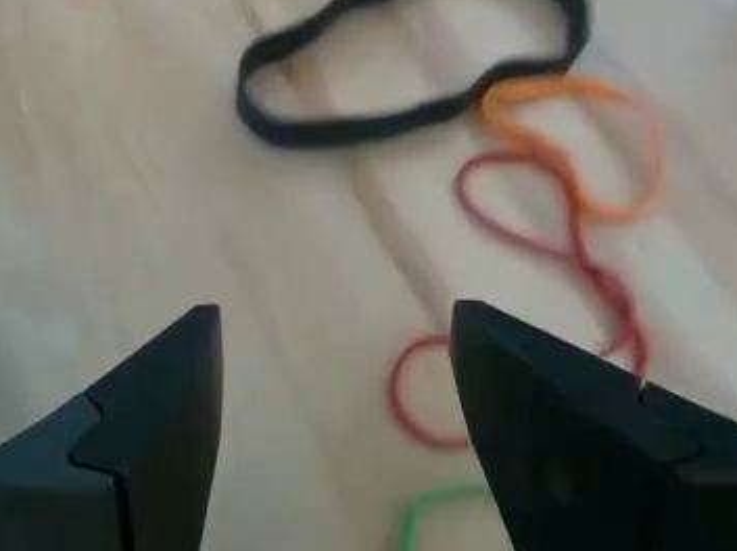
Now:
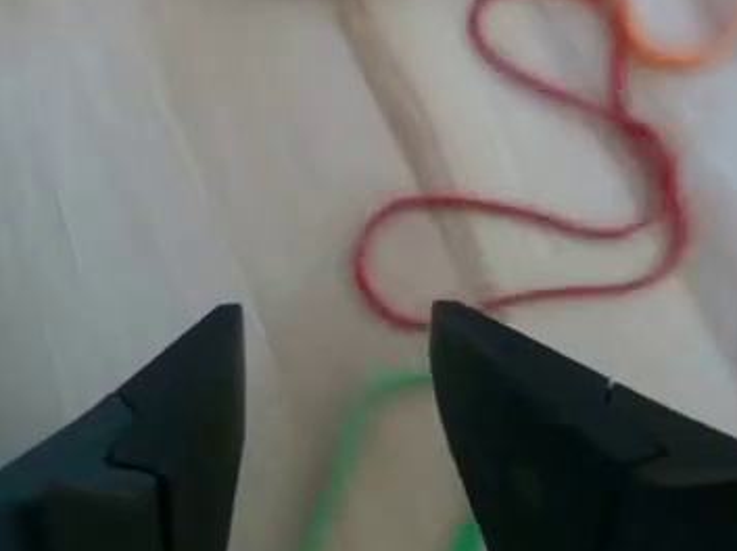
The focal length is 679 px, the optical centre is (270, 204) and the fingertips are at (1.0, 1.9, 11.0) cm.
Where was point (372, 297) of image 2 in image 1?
[409, 423]
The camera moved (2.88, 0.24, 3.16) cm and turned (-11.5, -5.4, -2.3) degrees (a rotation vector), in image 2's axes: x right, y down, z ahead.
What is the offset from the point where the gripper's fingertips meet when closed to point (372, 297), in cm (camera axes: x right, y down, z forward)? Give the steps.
Match in image 1: (409, 423)
Lens distortion: small
Without the rotation = (409, 423) rotated by (11.5, 5.4, 2.3) degrees = (464, 290)
Disparity in x = 464 − 372 = 92 px
Pixels from centre = 464 − 270 = 194 px
Depth = (focal length × move right − pixels from centre × move ahead) / disparity = (679 × 2.88 − 194 × 3.16) / 92 = (1955.52 − 613.04) / 92 = 1342.48 / 92 = 14.6 cm
Right of the camera = (x − centre x) × depth / focal length = (372 − 270) × 14.6 / 679 = 2.2 cm
Down from the camera = (y − centre y) × depth / focal length = (297 − 204) × 14.6 / 679 = 2.0 cm
From the fingertips = (right, down, depth) − fingertips = (2.2, 2.0, 14.6) − (1.0, 1.9, 11.0) = (1.2, 0.1, 3.6) cm
Would closing now pinch that exact spot? no
